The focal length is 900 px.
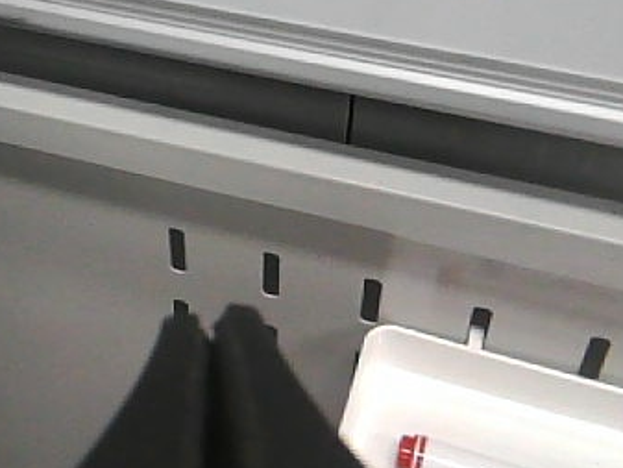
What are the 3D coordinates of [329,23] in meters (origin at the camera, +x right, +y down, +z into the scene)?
(0.006, -0.064, 0.271)

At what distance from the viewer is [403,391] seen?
1.175 feet

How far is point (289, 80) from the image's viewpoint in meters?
0.285

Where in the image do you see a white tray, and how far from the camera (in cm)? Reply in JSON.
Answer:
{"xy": [513, 409], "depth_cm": 35.6}

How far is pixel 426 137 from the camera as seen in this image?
0.298 metres

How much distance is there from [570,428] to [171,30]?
20.6cm

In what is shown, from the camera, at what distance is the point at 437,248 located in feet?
1.092

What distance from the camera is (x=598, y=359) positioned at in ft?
1.147

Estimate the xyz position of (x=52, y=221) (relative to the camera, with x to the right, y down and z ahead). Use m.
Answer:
(-0.111, -0.005, 0.381)

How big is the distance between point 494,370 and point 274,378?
273 millimetres

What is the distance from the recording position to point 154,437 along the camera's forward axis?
84mm

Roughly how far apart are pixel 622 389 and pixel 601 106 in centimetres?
12.9

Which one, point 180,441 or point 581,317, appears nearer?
point 180,441

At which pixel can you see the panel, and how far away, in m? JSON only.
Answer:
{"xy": [85, 320], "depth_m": 0.423}

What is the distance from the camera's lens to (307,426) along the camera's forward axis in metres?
0.088

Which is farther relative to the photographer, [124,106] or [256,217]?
[256,217]

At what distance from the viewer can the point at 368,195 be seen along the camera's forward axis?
0.308 metres

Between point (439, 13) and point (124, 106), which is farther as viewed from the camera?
point (124, 106)
